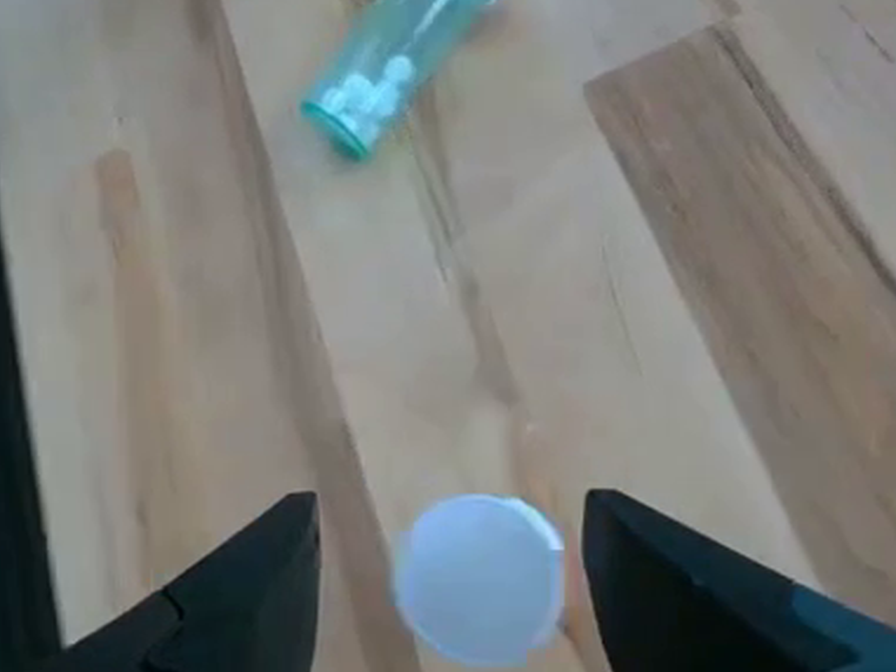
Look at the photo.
Which way is the bottle at x=410, y=27 from the fingertips, left or right, and how far? Answer in m. Answer: Left: 0.006 metres.
Given the gripper's current pointing direction, how far ahead of the fingertips is the bottle at x=410, y=27? Answer in m. Answer: ~0.133 metres.
If I want the jaws centered on the bottle at x=410, y=27 vertically in the wrist view, how far up or down do I go? Answer in m. Answer: Up: 0.076 metres.
